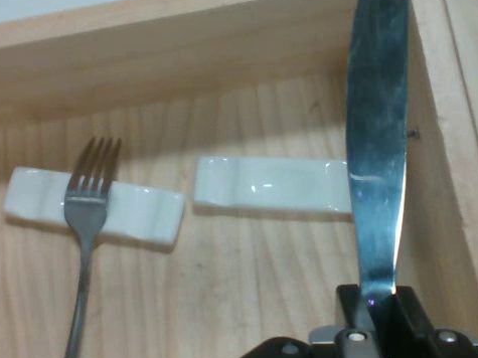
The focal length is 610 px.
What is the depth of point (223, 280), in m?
0.37
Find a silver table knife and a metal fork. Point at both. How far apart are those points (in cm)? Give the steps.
Silver table knife: at (374, 150), depth ≈ 18.1 cm
Metal fork: at (85, 260), depth ≈ 37.4 cm
Offset in the image plane ≈ 15.4 cm
Depth offset = 37.4 - 18.1 = 19.3 cm
Straight-line distance = √(offset in the image plane² + depth offset²) = √(15.4² + 19.3²) = 24.7 cm
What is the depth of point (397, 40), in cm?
17.5
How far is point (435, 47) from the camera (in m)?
0.29
